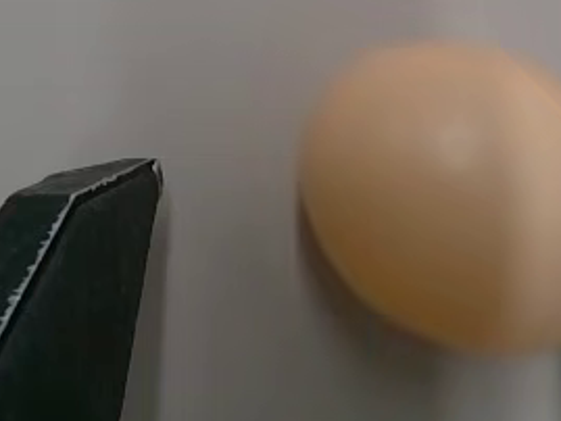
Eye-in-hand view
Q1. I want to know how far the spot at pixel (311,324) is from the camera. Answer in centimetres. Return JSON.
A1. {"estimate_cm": 11.9}

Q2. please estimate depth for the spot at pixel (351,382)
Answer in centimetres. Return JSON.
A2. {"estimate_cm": 11.9}

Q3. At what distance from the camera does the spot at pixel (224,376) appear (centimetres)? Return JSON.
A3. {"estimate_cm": 11.6}

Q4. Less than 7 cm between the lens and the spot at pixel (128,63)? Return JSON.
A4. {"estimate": false}

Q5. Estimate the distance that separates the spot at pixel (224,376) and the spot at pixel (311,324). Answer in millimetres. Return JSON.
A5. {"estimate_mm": 14}

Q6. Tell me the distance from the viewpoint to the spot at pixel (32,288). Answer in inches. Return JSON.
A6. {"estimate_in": 2.6}

